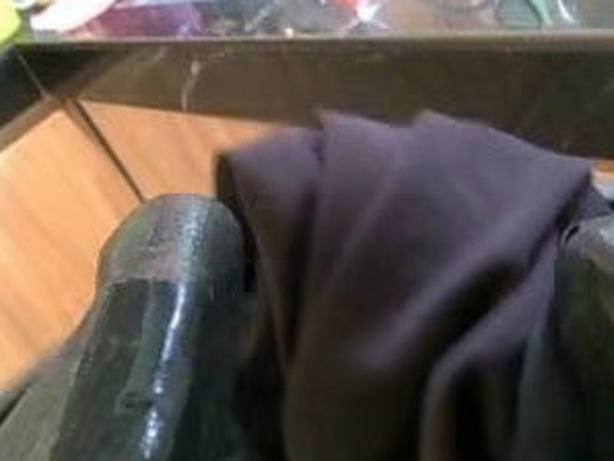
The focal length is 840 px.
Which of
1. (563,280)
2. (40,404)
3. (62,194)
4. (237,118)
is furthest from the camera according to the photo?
(62,194)

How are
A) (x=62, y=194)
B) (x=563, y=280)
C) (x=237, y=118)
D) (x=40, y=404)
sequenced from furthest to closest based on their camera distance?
(x=62, y=194)
(x=237, y=118)
(x=563, y=280)
(x=40, y=404)

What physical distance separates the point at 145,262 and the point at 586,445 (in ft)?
0.17

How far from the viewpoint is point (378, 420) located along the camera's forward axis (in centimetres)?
10.6

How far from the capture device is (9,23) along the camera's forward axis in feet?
4.26

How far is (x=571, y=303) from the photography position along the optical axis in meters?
0.09

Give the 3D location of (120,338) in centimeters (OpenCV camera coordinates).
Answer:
(-1.5, 0.9, 7.0)

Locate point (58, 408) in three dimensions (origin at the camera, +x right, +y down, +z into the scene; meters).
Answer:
(-0.019, 0.013, 0.065)

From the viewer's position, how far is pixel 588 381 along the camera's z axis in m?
0.09

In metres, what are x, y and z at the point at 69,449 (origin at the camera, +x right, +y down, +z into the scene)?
(-0.017, 0.016, 0.062)

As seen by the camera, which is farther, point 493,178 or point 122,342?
point 493,178

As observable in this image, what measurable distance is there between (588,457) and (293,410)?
36 millimetres

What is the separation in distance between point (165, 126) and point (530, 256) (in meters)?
0.97

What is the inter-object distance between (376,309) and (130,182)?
3.825 feet

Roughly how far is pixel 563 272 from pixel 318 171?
37 millimetres

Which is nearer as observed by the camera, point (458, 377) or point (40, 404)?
point (40, 404)

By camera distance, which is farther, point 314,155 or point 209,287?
point 314,155

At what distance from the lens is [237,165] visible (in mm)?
117

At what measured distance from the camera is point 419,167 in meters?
0.11

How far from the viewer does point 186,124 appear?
39.00 inches

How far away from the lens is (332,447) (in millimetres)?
108

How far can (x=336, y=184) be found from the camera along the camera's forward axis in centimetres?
11.2

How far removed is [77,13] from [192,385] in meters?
1.25
